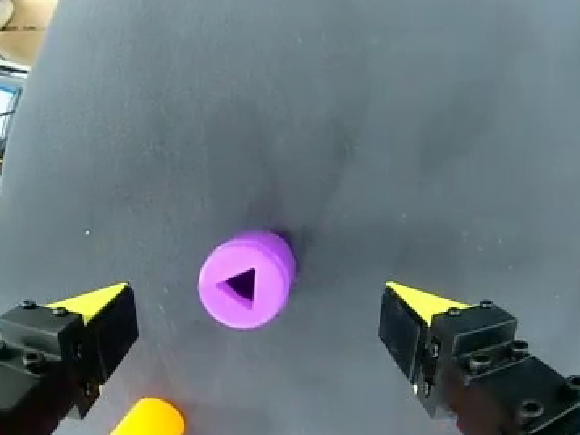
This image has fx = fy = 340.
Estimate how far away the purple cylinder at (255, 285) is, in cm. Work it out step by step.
True size ~ 2.8 cm
Opposite edges: (217, 247), (279, 309)
Apparent size = sqrt((279 - 217)**2 + (309 - 247)**2) = 88 px
Distance = focal length * true size / apparent size = 340 * 2.8 / 88 = 10.8 cm
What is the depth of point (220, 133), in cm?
16.8
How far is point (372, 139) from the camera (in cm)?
15.8
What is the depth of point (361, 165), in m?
0.157
